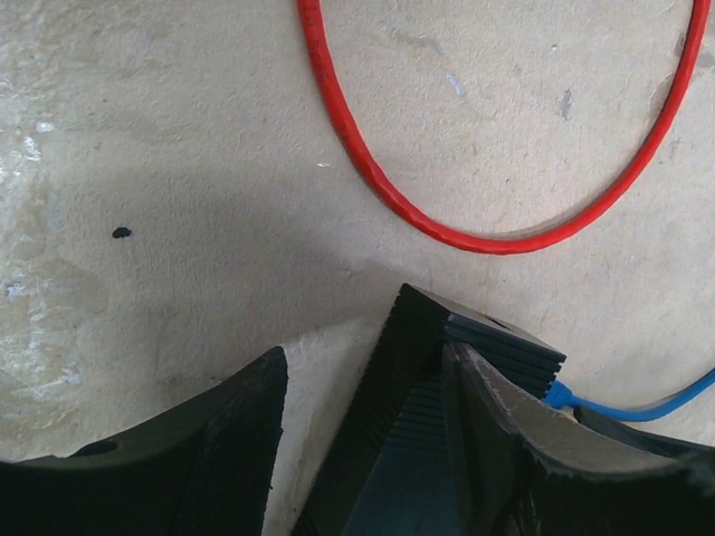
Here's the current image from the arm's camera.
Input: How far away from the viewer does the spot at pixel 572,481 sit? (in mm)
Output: 53 mm
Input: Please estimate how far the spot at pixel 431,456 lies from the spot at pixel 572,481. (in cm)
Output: 11.4 cm
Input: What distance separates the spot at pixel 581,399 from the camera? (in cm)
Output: 23.2 cm
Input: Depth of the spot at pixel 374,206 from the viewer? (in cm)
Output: 15.5 cm
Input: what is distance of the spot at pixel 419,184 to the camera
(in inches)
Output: 6.3 in
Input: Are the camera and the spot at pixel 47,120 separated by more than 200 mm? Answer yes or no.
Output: No
